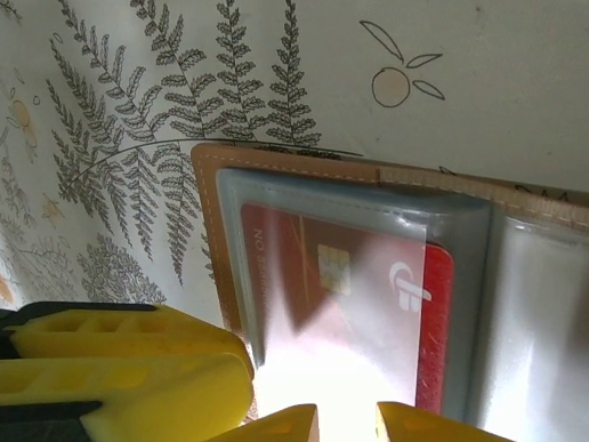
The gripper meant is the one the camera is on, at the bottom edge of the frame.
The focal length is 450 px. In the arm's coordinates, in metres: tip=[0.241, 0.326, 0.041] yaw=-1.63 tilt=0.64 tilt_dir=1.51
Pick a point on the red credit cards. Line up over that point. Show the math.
Red credit cards: at (339, 284)
Going straight down, the gripper lands at: (382, 387)
Offset right in the picture ≈ -0.010 m
Offset up in the picture ≈ 0.023 m
Picture right, in the arm's axes = (cos(yaw), sin(yaw)) = (cos(-1.63), sin(-1.63)) = (-0.059, -0.998)
Picture up, in the arm's axes = (-sin(yaw), cos(yaw)) = (0.998, -0.059)
Move = offset right * picture right + offset up * picture up = -0.010 * (-0.059, -0.998) + 0.023 * (0.998, -0.059) = (0.024, 0.009) m
Goal = tip + move = (0.241, 0.326) + (0.024, 0.009) = (0.265, 0.335) m
Distance to move = sqrt(0.024^2 + 0.009^2) = 0.026 m
Lined up to begin with (within 0.02 m)? 0.026 >= 0.02, so no
